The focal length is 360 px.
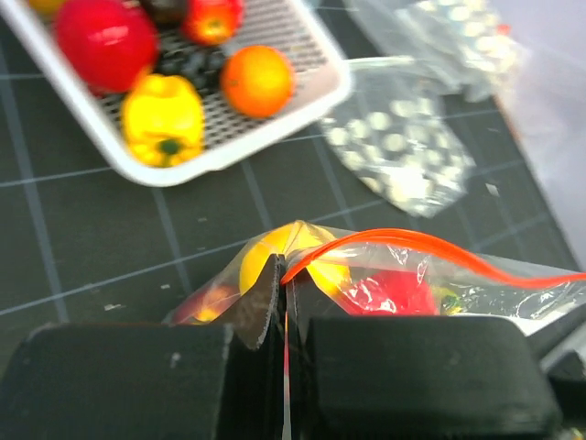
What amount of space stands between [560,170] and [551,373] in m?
0.393

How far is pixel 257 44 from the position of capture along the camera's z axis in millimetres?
429

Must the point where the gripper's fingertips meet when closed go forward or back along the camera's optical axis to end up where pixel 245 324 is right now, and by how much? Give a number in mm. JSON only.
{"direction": "back", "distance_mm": 70}

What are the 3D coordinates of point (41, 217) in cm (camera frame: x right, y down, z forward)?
(-22.3, -0.4, 31.4)

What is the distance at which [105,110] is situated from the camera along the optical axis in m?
0.355

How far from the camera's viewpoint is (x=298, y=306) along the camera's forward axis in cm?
9.2

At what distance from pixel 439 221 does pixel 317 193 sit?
204mm

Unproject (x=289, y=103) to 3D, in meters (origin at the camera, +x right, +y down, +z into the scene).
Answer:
(-0.005, -0.142, 0.428)

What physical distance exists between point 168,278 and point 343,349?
0.338m

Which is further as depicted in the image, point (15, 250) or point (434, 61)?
point (434, 61)

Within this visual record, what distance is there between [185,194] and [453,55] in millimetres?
489

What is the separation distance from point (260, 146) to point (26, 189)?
0.696 ft

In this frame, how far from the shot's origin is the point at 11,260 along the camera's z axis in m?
0.295

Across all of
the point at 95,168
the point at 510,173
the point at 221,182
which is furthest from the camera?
the point at 510,173

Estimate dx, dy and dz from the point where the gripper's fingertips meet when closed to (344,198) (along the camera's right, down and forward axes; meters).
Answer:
(0.069, -0.048, 0.315)

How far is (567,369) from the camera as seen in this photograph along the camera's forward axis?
52.9 cm

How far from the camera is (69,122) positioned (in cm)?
34.8

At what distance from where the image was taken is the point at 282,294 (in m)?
0.104

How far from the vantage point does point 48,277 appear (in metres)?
0.303

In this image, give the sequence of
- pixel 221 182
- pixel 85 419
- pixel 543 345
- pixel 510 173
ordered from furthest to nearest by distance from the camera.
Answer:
pixel 510 173 → pixel 543 345 → pixel 221 182 → pixel 85 419

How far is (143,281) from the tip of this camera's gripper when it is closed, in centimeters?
23.2

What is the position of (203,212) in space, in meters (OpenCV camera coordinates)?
(-0.095, -0.010, 0.379)

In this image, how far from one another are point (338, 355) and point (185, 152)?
32.7cm

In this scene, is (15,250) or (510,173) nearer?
(15,250)

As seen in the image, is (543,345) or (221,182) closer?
(221,182)

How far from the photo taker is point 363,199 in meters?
0.477

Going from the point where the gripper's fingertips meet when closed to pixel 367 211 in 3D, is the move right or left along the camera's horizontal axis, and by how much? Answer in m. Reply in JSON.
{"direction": "right", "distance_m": 0.100}
